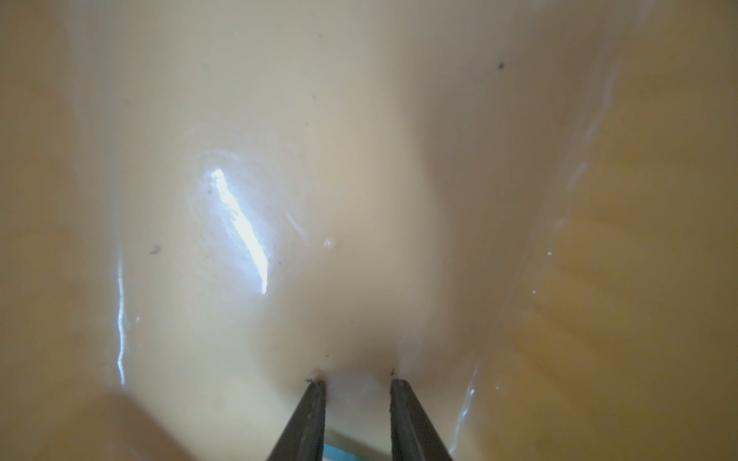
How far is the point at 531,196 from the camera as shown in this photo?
0.084 metres

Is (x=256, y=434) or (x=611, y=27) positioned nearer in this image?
(x=611, y=27)

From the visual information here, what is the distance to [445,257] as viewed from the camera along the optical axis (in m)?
0.086

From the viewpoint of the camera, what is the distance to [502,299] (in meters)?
0.093

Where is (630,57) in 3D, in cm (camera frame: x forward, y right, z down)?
(7.2, 7.6, -4.9)

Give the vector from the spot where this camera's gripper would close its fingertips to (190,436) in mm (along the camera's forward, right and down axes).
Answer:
(2, -64, 17)

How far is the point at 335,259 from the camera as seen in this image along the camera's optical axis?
0.274ft

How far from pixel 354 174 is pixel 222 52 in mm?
45

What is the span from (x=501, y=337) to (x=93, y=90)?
142 millimetres

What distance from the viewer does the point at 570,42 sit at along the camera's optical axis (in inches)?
2.90

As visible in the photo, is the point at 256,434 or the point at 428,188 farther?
the point at 256,434

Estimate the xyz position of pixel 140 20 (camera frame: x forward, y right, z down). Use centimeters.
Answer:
(6.4, -5.4, -5.2)

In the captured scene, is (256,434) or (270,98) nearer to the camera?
(270,98)

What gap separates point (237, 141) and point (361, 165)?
0.117ft

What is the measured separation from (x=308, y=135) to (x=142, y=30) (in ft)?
0.150

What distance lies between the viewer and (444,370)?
0.098m

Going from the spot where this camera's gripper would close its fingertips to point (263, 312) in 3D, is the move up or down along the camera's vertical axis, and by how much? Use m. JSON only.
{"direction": "up", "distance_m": 0.029}

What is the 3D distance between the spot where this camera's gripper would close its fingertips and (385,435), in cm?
2.6

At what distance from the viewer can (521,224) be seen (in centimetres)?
8.6

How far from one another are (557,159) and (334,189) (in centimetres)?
7.1

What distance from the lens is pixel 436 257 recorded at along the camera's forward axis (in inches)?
3.38

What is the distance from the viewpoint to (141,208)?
76 millimetres

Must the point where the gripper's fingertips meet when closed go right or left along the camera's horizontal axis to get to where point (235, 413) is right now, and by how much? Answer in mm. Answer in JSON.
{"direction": "left", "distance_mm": 46}

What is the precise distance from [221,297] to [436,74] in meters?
0.090

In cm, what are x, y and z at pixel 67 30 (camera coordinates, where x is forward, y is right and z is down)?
(6.3, -7.0, -4.8)
